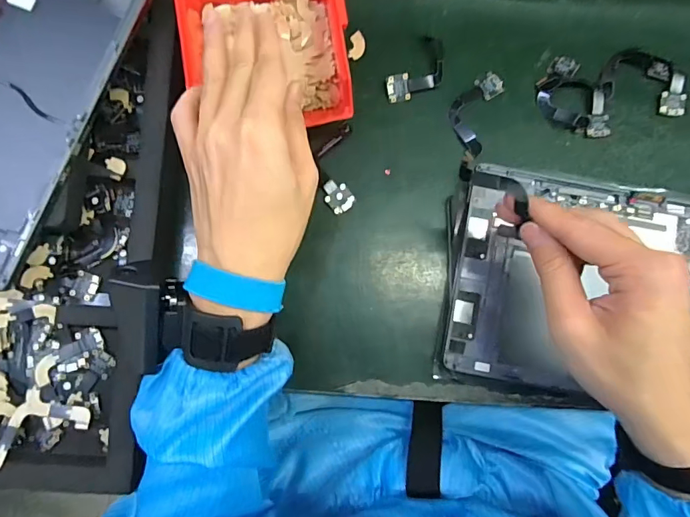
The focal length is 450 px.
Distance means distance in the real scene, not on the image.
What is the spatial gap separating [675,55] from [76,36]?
0.491 meters

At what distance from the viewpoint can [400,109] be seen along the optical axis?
0.391 metres

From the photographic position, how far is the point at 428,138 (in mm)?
388

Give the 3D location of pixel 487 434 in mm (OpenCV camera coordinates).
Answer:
(150, 186, 477)

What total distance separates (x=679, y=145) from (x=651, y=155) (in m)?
0.023

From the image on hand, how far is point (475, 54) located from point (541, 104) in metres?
0.072

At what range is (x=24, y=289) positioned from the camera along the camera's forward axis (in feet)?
1.156

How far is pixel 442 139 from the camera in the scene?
15.26 inches

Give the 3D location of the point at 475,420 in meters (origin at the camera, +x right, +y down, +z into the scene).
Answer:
(0.140, 0.175, 0.488)

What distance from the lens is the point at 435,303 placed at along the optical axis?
37.0cm

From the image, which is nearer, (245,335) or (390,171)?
(245,335)

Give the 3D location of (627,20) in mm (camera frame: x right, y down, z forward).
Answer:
(246, -207, 397)

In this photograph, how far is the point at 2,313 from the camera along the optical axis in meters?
0.346

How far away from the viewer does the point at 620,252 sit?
23.0 cm

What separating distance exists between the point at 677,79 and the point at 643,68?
2.8 centimetres

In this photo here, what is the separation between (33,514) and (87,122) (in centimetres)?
114.1

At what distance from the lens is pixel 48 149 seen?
1.056 feet

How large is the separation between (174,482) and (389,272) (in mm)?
216

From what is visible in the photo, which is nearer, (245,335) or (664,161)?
(245,335)

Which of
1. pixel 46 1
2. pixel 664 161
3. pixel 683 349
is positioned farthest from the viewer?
pixel 664 161

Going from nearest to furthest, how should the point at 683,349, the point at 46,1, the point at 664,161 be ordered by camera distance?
the point at 683,349
the point at 46,1
the point at 664,161

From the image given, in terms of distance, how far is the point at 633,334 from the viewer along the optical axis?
0.227 meters

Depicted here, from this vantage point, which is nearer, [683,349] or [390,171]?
[683,349]
